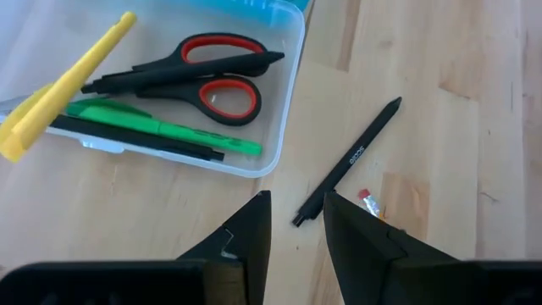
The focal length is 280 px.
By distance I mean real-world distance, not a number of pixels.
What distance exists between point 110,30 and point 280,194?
19.0cm

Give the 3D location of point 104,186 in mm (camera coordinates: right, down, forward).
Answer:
(-125, 23, 201)

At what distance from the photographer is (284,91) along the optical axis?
0.818ft

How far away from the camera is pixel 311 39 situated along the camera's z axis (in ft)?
0.893

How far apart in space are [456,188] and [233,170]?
8.02 inches

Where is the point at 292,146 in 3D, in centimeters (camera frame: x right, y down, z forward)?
(1.7, -0.8, 23.6)

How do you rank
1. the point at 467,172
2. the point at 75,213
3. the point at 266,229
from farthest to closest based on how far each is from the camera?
the point at 467,172, the point at 75,213, the point at 266,229

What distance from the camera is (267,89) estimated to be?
0.812 ft

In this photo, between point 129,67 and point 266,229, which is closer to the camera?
point 266,229

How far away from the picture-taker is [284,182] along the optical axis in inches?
8.86

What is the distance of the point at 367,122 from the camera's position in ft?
0.837

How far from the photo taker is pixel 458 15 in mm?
300

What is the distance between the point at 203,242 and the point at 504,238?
0.950 feet

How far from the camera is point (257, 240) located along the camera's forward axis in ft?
0.232

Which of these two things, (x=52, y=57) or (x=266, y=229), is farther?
(x=52, y=57)

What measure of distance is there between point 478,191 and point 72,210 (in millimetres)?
339

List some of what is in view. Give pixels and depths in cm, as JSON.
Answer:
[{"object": "black pen", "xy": [347, 161], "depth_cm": 23.0}, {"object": "green pen", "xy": [174, 131], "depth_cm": 20.9}, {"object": "yellow pen", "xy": [63, 89], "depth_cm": 18.7}]

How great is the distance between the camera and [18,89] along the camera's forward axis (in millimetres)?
207
